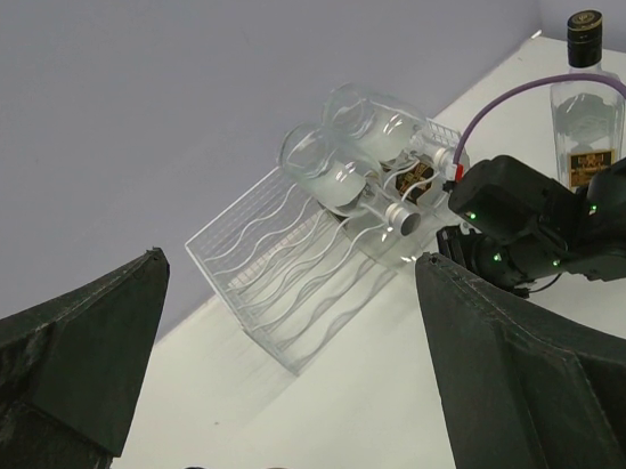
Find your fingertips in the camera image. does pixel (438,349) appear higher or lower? In the camera image, pixel (438,349) appears lower than the fingertips.
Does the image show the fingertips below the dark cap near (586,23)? Yes.
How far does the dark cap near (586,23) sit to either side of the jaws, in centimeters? Measured sideways from the fingers, the position of the dark cap near (586,23) is 26.2 cm right.
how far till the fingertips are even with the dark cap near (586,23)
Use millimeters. For the fingertips to be even with the dark cap near (586,23), the arm must advance 313 mm.
